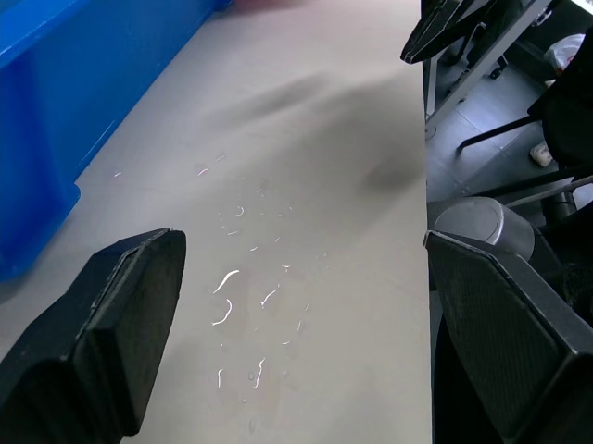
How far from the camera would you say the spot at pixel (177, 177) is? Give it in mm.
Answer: 195 mm.
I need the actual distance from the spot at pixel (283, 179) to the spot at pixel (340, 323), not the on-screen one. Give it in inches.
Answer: 3.5 in.
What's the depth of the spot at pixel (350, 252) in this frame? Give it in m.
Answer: 0.195 m.
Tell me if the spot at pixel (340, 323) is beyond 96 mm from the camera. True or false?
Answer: True.
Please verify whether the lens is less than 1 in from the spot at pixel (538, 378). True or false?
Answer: False.
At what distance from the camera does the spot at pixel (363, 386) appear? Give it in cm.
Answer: 15.7 cm.
